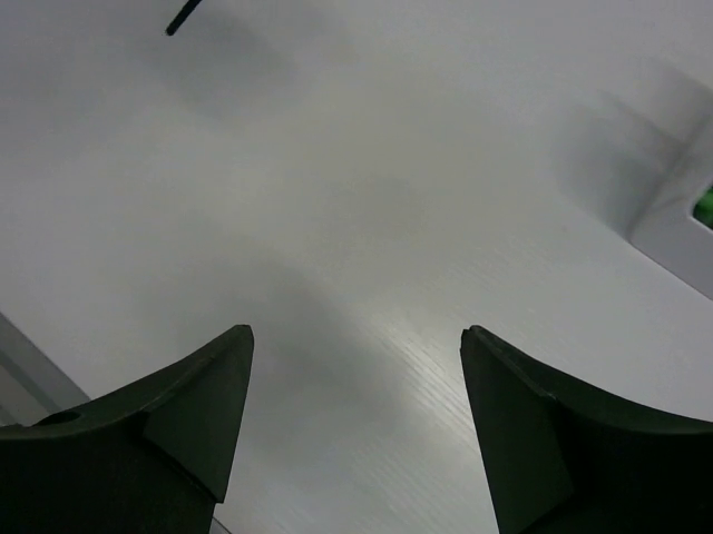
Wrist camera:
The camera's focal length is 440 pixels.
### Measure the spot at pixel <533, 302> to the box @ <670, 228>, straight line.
0.106 m

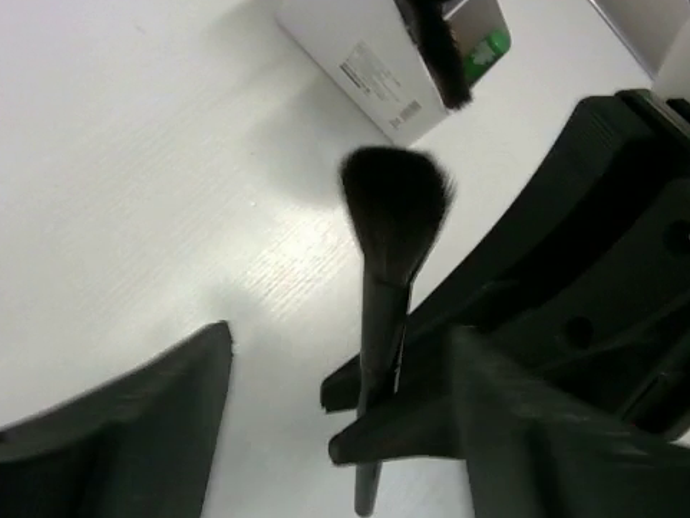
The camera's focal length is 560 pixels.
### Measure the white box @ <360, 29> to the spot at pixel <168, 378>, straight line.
0.322 m

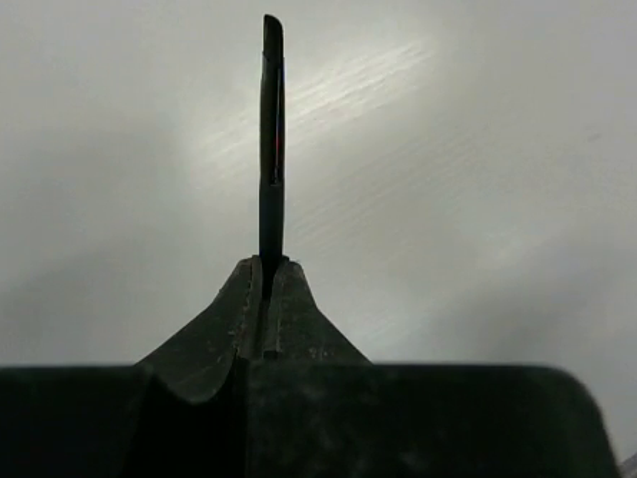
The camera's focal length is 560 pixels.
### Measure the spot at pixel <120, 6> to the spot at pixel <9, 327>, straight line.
0.185 m

